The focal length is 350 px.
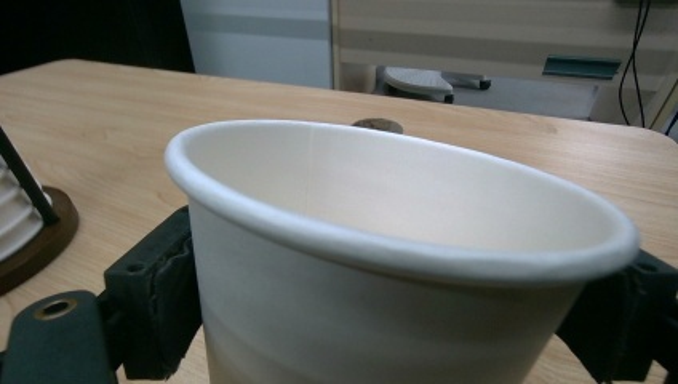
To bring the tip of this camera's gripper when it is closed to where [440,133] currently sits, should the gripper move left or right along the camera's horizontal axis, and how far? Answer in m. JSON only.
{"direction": "right", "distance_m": 0.085}

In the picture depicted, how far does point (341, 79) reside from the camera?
61.17 inches

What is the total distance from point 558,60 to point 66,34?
70.45 inches

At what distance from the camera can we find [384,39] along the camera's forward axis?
1376 mm

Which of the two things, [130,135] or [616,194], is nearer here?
[616,194]

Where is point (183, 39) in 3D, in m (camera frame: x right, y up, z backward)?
(-0.640, 0.629, -1.426)

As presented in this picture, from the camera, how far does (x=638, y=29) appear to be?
1.032 meters

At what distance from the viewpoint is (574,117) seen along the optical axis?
5.588 ft

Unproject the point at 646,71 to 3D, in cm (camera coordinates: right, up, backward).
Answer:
(97.3, 38.0, -109.0)

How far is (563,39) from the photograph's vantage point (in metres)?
1.135

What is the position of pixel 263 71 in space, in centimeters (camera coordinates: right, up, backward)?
(-35.0, 55.9, -161.2)

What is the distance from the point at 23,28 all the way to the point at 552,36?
1878 millimetres

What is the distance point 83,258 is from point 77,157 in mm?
142

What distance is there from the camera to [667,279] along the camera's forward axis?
0.205 ft

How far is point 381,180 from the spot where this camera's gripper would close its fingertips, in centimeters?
2.0

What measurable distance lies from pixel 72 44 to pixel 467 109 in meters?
1.578

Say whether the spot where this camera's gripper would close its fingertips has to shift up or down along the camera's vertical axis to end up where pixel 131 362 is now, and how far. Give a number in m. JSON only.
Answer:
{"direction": "down", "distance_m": 0.026}

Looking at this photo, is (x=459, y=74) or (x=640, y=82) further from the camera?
(x=459, y=74)

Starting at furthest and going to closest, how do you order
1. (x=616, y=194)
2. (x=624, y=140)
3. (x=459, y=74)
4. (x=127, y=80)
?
(x=459, y=74), (x=127, y=80), (x=624, y=140), (x=616, y=194)

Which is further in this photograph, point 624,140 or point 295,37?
point 295,37

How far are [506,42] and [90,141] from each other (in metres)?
1.300

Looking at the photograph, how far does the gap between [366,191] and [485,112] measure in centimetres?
27.6

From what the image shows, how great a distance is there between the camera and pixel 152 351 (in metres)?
0.065

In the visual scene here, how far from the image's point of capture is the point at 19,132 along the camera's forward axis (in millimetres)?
341

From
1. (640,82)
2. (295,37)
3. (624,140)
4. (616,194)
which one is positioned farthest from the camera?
(295,37)

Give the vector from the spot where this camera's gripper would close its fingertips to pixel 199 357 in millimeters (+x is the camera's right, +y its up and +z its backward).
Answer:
(-69, -65, -37)

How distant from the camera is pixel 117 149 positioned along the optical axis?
0.306m
